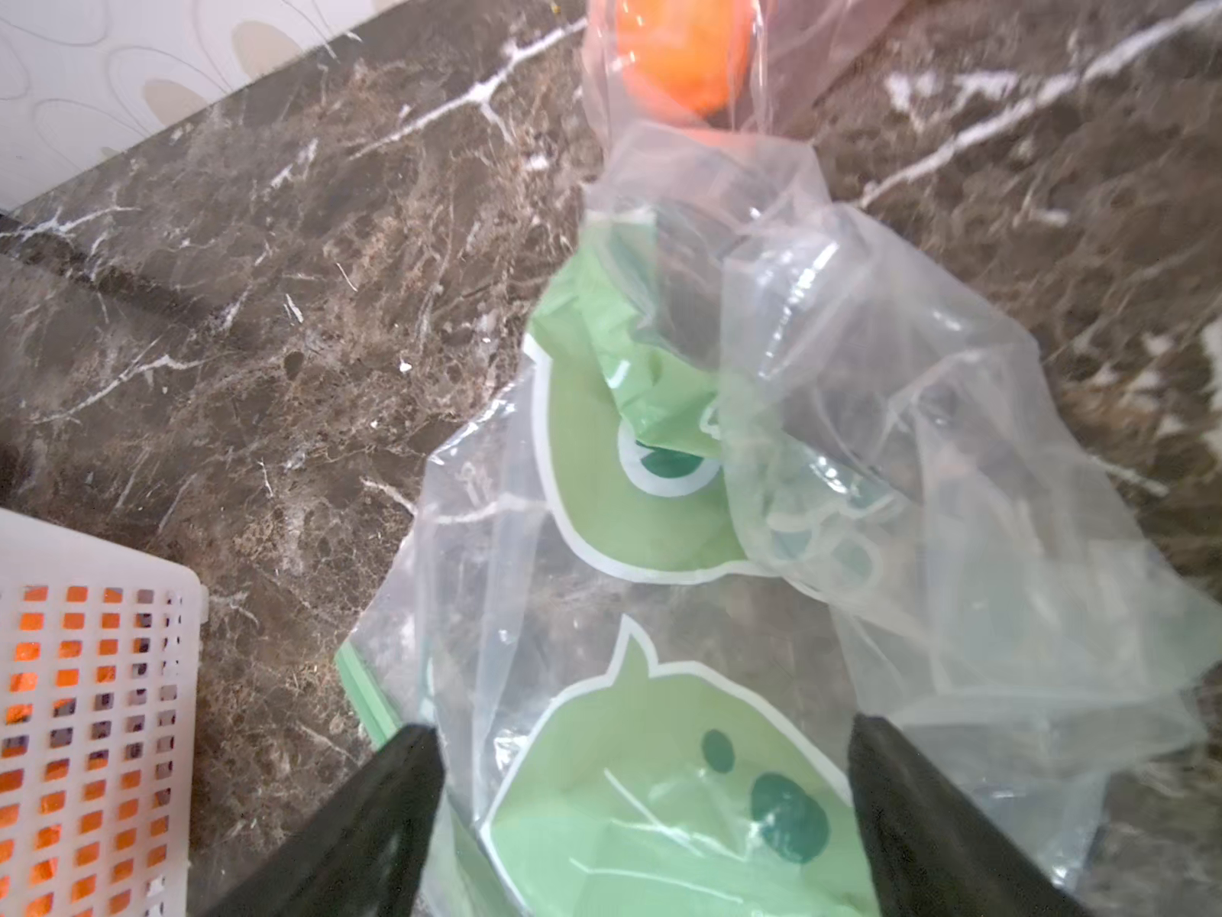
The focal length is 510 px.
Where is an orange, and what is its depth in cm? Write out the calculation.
Position in the image: (683, 43)
Edge pixels: (619, 59), (748, 59)
Apparent span = 748 − 619 = 129 px
Actual span ≈ 4.8 cm
Distance = focal length × actual span / apparent span = 510 × 4.8 / 129 = 19.0 cm
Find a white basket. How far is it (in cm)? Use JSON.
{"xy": [53, 619], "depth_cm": 20.6}
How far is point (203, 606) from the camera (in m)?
0.273
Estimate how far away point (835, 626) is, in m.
0.162
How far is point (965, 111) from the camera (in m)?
0.186
